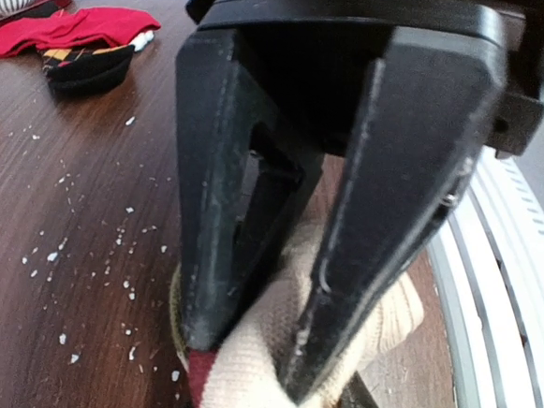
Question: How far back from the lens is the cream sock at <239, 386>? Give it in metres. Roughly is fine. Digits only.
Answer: 0.05

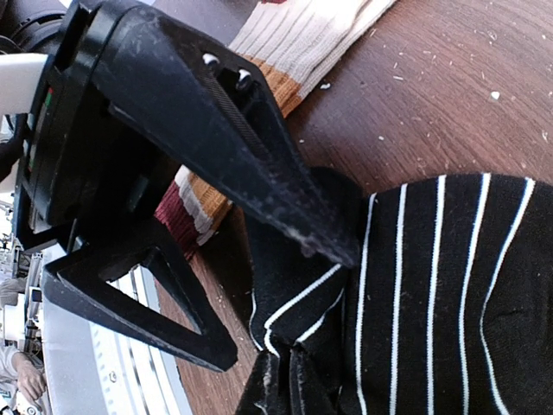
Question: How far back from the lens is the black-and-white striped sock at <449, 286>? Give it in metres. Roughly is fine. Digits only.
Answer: 0.07

